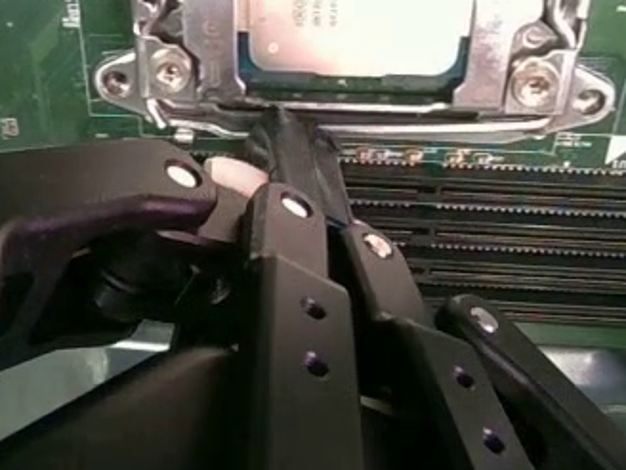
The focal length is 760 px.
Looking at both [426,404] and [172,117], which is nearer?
[426,404]

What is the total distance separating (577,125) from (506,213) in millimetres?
24

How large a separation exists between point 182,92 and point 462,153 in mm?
60

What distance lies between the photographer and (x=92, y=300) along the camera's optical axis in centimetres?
10.5

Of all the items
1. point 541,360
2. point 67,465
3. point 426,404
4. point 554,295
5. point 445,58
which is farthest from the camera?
point 554,295

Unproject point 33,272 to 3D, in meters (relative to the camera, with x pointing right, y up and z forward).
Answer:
(-0.033, -0.004, 0.087)

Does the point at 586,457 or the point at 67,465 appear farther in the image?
the point at 586,457

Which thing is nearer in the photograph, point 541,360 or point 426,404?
point 426,404

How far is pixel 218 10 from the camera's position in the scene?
13.8 cm

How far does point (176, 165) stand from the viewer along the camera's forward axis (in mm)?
112

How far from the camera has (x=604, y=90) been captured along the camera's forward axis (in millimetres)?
152

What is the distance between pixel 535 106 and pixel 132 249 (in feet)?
0.28

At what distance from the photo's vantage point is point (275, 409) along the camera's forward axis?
0.07 m

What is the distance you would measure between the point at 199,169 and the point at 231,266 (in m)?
0.02

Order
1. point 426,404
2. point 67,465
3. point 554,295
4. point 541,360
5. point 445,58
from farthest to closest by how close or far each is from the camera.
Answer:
point 554,295 > point 445,58 > point 541,360 > point 426,404 > point 67,465

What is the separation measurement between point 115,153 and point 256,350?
0.04 m

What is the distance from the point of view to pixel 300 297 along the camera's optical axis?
0.309 feet

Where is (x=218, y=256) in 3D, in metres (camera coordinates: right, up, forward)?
(-0.014, -0.003, 0.110)

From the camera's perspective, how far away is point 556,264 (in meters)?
0.17

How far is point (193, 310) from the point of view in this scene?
0.11 meters

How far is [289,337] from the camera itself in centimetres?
8.5

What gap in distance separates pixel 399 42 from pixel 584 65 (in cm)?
3.8

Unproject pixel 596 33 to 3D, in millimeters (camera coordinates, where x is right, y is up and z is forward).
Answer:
(53, 38, 147)
